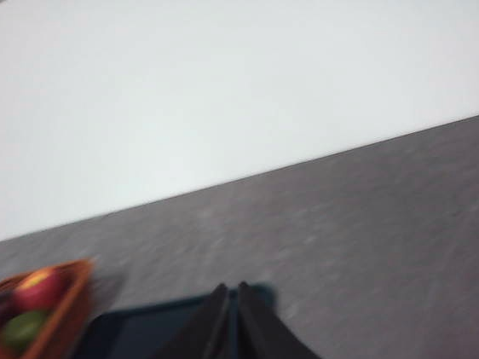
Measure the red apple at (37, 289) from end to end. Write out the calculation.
Real span ~ 7.2 cm
Opposite edges: (14, 291), (65, 287)
Span in pixels = sqrt((65 - 14)**2 + (291 - 287)**2) = 51 px
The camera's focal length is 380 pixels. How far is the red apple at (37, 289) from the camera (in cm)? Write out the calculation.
Distance = focal length * real span / span in pixels = 380 * 7.2 / 51 = 53.6 cm
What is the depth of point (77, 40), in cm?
72.0
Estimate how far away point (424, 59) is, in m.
0.651
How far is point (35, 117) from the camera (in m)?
0.807
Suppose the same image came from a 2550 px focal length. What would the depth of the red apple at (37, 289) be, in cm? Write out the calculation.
Distance = focal length * real span / span in pixels = 2550 * 7.2 / 51 = 360.0 cm
